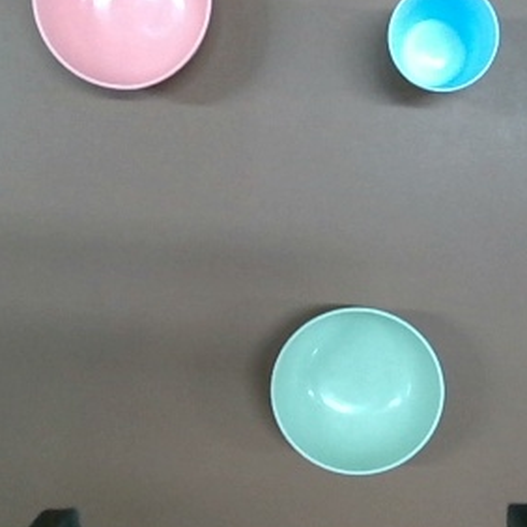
What's smaller in real life, the green bowl at (x=359, y=378) or the blue bowl at (x=441, y=34)?
[A] the blue bowl [B] the green bowl
[A]
Looking at the frame, which way is the green bowl at (x=359, y=378) from the blue bowl at (x=441, y=34), up or down?
[A] up [B] down
[B]
right or left: where does the blue bowl at (x=441, y=34) have to go to get to the green bowl at (x=359, y=378)?
[A] right [B] left
[B]
